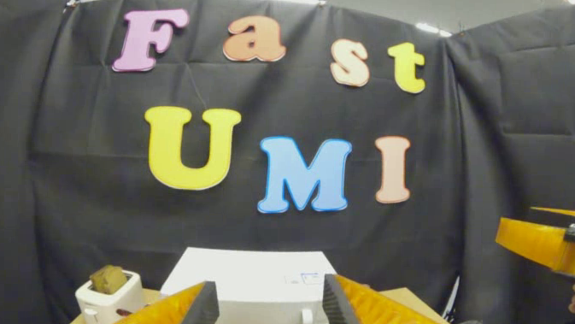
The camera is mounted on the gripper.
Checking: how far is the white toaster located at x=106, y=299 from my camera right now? 50.6 centimeters
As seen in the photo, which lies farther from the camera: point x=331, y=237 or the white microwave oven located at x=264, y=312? point x=331, y=237
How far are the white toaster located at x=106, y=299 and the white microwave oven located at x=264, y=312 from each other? 41.9 centimeters
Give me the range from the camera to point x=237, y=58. 101.8 centimeters
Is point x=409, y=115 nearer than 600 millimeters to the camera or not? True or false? false
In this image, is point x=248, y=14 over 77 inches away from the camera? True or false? false
